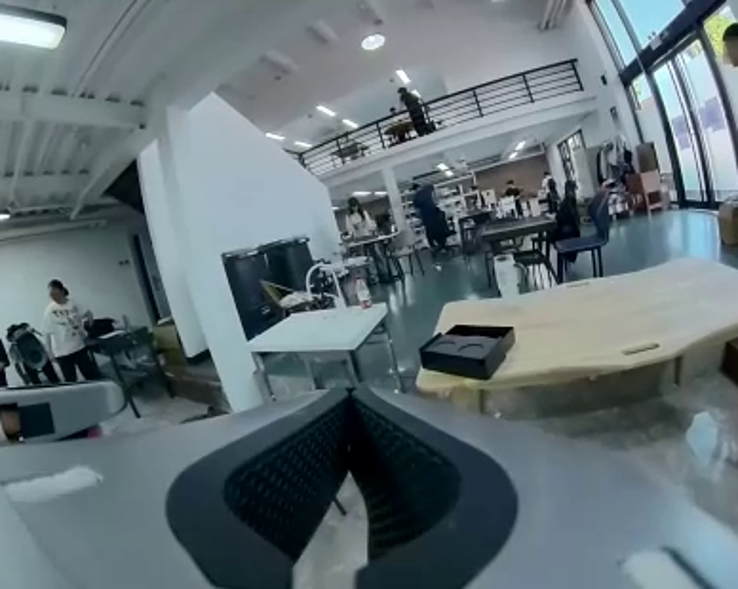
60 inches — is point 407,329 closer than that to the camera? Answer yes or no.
no

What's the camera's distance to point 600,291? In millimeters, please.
1087 millimeters

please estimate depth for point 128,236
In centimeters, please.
404.2 centimeters

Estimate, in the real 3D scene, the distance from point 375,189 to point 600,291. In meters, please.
6.364 meters

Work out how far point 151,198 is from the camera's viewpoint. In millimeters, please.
2325 millimeters

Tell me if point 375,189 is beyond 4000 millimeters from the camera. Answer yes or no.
yes

